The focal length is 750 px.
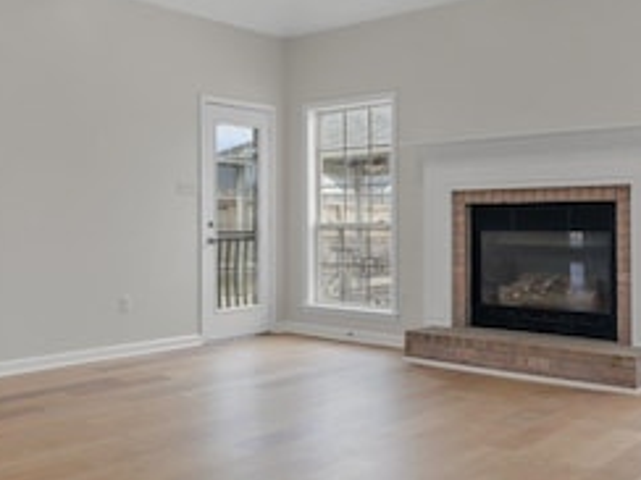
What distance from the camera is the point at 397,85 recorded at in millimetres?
6464

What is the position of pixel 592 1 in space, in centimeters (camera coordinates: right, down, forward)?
(184, -165, 548)

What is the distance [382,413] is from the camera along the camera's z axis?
13.8 ft

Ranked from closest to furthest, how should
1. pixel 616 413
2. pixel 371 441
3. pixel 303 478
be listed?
pixel 303 478 → pixel 371 441 → pixel 616 413

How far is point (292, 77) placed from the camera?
716cm

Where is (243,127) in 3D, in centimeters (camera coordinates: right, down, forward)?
(-73, -103, 684)

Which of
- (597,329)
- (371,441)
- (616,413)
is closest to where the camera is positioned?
(371,441)

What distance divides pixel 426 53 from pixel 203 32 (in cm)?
187

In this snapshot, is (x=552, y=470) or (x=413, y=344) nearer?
(x=552, y=470)

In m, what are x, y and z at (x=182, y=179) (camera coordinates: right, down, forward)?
(-1.18, -0.50, 6.22)

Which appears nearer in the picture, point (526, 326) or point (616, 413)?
point (616, 413)

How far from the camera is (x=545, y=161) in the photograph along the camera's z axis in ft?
18.7

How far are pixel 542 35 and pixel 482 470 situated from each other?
358 centimetres

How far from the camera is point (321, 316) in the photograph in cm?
702

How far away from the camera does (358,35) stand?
6717 millimetres

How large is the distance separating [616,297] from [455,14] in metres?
2.48

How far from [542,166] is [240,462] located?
346 cm

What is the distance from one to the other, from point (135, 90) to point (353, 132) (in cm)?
206

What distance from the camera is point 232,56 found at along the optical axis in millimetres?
6674

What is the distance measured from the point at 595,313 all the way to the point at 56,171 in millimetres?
3957

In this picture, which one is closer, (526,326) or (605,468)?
(605,468)

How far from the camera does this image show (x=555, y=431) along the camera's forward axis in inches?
155

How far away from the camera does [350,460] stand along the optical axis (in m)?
3.36
